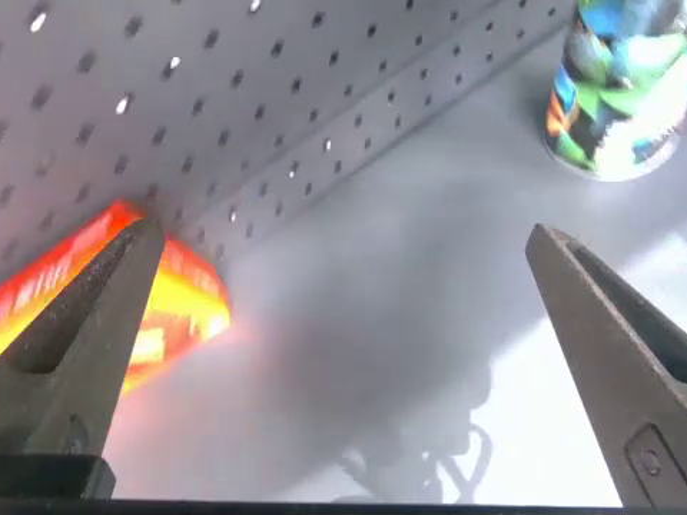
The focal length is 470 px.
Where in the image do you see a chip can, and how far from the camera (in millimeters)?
[624, 86], 220 millimeters

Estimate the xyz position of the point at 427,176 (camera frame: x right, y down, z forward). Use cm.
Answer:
(5.5, -5.3, 32.0)

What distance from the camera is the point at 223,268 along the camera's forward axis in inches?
13.02

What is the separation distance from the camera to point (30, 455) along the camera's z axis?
61 mm

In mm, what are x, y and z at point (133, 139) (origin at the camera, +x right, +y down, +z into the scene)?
(-105, -59, 231)

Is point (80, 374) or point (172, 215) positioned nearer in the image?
point (80, 374)

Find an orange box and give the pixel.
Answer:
(20,315)

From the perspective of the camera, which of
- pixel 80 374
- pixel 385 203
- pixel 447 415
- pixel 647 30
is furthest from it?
pixel 385 203

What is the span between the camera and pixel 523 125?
318 mm

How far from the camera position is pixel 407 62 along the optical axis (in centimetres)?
29.2

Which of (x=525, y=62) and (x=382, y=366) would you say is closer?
(x=382, y=366)

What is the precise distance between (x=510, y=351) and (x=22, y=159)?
0.849ft

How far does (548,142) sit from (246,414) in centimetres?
24.6

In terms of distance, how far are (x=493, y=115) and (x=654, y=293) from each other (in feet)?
0.489

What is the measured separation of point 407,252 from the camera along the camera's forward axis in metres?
0.299

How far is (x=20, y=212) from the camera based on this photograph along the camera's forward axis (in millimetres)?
224

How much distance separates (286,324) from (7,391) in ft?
0.758

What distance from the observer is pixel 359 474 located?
0.809 feet

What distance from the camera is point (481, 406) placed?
247 mm
